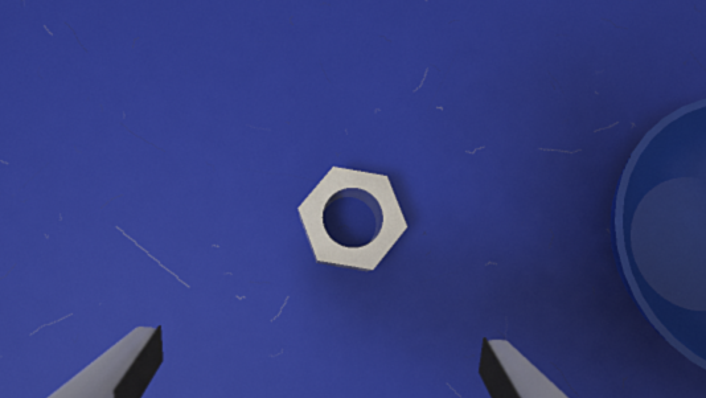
the nut at 361,191 depth value: 20.0 centimeters.
the bowl at 694,233 depth value: 22.4 centimeters.
the surface at 228,318 depth value: 20.1 centimeters.
the surface at 307,159 depth value: 21.7 centimeters.
the surface at 471,98 depth value: 23.0 centimeters.
the surface at 349,41 depth value: 22.9 centimeters.
depth of the surface at 622,392: 21.2 centimeters.
